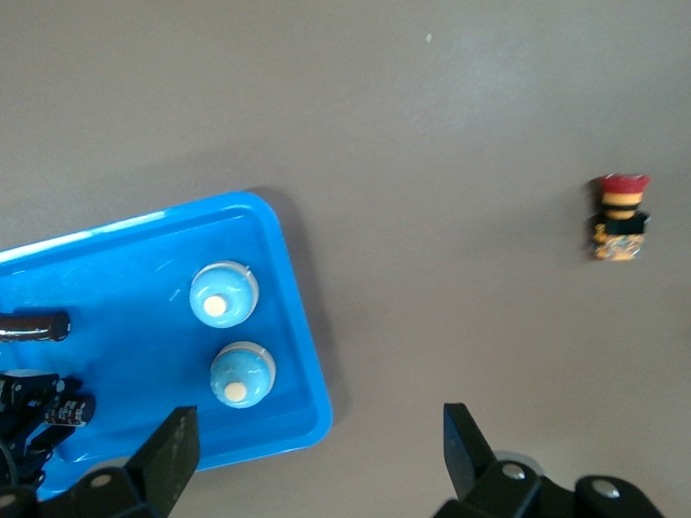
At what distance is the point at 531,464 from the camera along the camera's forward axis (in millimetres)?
464

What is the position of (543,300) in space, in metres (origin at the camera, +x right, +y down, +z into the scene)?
(0.199, 0.040, 0.422)

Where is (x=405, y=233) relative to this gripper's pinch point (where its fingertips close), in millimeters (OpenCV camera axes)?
(67, -86, 242)

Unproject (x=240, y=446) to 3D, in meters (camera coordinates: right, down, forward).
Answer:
(-0.111, 0.192, 0.430)

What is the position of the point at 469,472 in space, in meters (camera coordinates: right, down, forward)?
(0.034, 0.059, 0.116)

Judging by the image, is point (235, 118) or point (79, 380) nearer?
point (235, 118)

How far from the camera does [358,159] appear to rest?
390 millimetres

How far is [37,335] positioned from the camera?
15.19 inches

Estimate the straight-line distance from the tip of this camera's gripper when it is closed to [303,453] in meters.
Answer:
0.335

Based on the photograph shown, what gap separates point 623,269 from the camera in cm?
41.6

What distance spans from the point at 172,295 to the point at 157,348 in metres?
0.060

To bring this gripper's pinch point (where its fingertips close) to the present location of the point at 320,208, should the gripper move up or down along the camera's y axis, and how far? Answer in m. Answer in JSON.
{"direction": "up", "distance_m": 0.109}

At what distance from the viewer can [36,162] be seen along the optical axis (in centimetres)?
38.6

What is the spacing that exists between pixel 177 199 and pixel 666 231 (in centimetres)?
47.8

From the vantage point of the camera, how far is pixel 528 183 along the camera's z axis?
397 millimetres

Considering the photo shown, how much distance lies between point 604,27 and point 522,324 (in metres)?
0.284

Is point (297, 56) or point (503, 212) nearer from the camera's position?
point (297, 56)

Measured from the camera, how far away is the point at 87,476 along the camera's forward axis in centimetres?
10.4

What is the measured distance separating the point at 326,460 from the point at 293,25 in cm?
44.0

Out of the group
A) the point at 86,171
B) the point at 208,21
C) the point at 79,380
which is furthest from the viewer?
the point at 79,380

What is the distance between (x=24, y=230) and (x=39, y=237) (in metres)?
0.015

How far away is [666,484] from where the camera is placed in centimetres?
47.2

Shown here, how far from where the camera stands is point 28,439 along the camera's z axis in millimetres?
402

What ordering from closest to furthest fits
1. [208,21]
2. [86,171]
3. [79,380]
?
[208,21], [86,171], [79,380]

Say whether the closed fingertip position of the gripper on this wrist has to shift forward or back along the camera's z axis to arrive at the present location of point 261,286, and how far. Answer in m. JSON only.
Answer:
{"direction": "forward", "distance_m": 0.250}

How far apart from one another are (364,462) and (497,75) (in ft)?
1.373

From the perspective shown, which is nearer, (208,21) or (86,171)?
(208,21)
